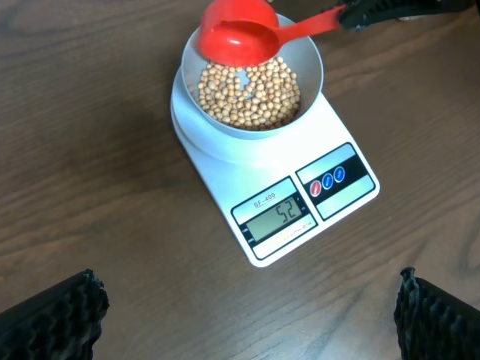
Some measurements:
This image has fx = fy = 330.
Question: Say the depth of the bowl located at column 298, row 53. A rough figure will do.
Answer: Approximately 12 in

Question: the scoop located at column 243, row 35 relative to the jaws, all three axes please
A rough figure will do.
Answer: Left by 0 in, up by 2 in and forward by 8 in

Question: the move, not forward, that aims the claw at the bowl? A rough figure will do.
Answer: Right by 2 in and up by 2 in

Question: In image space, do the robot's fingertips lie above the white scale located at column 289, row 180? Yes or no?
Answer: No

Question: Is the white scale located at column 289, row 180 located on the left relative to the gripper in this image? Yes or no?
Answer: No

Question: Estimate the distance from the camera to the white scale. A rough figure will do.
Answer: Approximately 12 in

